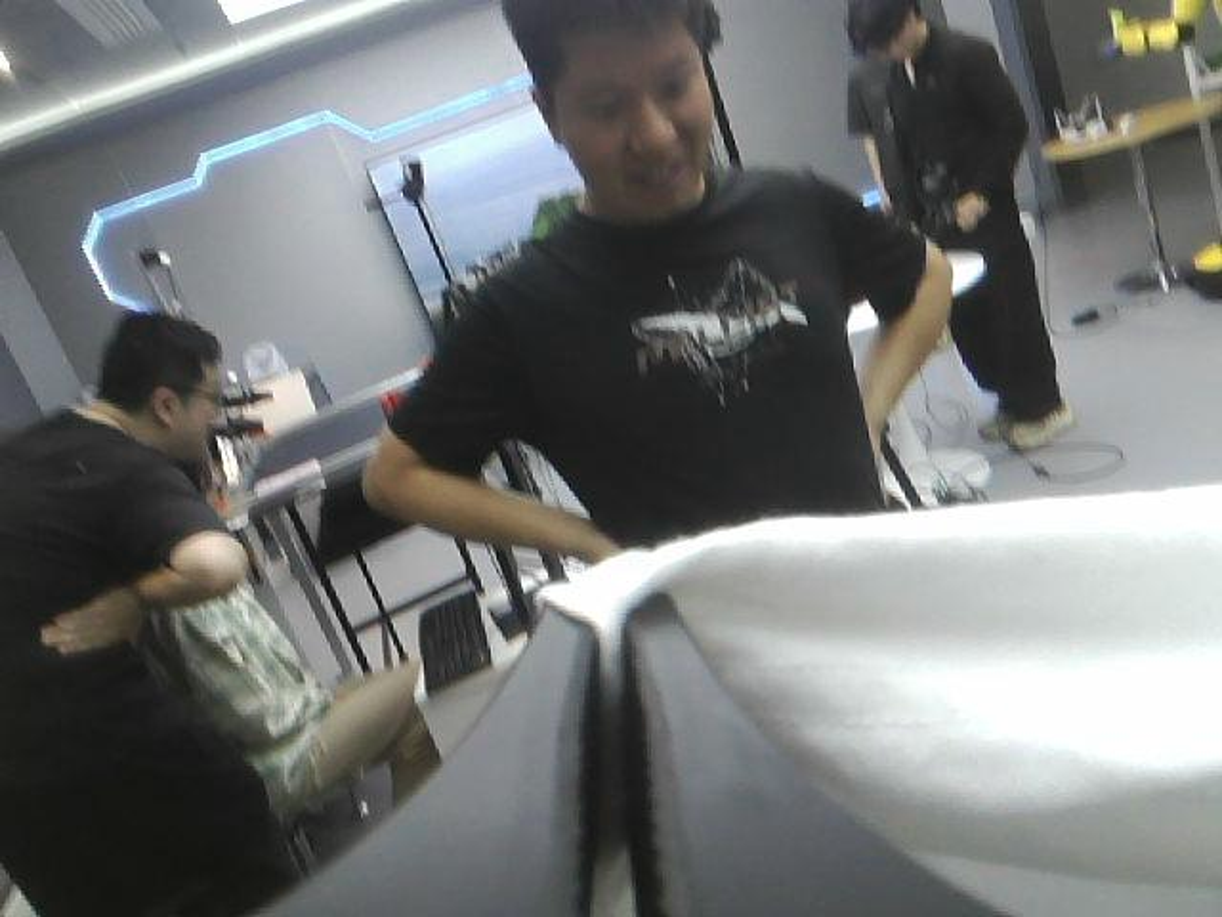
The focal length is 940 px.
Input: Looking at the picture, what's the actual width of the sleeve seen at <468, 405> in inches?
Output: 4.9 inches
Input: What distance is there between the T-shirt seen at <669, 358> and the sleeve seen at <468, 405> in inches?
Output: 8.7 inches
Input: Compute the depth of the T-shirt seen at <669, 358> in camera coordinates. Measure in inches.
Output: 36.9 inches
